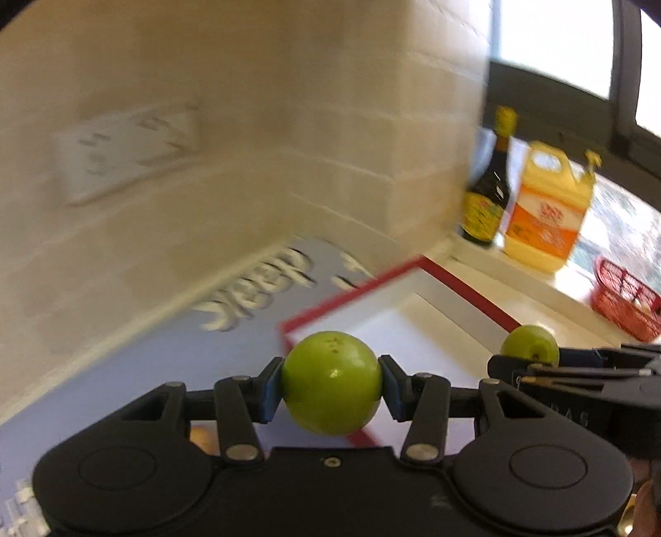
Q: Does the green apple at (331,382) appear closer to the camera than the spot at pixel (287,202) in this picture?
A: Yes.
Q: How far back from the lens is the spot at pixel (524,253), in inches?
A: Around 19.2 in.
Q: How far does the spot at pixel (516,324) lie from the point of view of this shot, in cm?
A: Around 30.6 cm.
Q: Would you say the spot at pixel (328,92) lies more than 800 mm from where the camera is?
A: No.
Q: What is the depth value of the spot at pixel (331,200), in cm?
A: Around 42.9 cm.
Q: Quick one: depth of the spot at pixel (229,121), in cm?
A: Around 34.6 cm.
